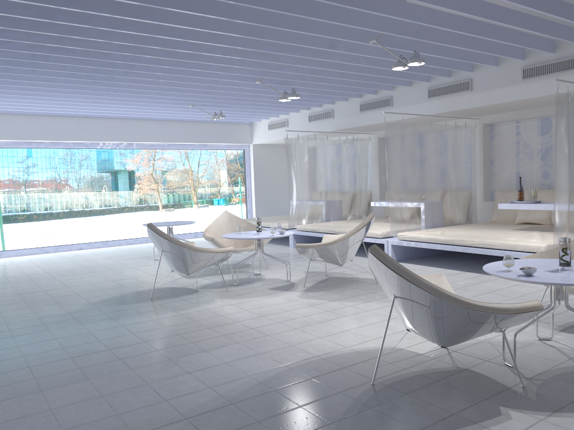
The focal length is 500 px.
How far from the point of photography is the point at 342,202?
9.00m

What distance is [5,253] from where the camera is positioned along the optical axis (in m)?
8.54

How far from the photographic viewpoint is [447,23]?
179 inches

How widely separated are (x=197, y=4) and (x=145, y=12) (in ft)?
1.50

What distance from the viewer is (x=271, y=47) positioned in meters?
5.11

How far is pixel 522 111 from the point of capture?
23.0 feet

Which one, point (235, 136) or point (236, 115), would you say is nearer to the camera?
point (236, 115)

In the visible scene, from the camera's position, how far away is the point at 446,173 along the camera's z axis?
285 inches

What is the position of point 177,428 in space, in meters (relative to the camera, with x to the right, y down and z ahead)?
(-0.50, 0.98, 2.28)

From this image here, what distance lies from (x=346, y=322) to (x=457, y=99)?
4172mm

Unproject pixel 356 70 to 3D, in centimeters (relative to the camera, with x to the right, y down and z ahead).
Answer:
(88, -183, 627)

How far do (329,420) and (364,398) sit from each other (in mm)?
296

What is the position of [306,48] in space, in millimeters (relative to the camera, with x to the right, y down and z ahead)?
(209, -1796, 5372)

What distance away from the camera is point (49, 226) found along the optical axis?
34.2 ft

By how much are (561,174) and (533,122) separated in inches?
105

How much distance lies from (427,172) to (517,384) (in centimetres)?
466

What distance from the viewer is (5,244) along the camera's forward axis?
9978 millimetres

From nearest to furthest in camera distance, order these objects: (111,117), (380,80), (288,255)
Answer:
(380,80) < (288,255) < (111,117)

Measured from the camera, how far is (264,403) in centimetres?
249

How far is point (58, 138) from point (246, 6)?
19.7 feet

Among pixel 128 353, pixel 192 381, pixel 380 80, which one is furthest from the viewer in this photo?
pixel 380 80

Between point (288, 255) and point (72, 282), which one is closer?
point (72, 282)

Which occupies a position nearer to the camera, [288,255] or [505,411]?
[505,411]
